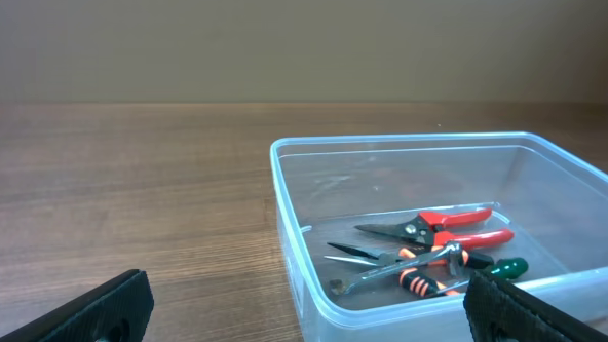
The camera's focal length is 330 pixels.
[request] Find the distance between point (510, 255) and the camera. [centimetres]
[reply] About 35.2 centimetres from the camera.
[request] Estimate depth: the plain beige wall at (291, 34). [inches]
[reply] That's 22.6 inches.
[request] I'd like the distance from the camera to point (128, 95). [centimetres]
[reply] I'd estimate 56.8 centimetres.
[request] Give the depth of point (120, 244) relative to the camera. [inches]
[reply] Depth: 12.4 inches.
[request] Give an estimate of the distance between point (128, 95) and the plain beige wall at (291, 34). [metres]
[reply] My estimate is 0.295 metres.
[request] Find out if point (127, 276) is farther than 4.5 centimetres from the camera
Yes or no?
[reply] Yes.
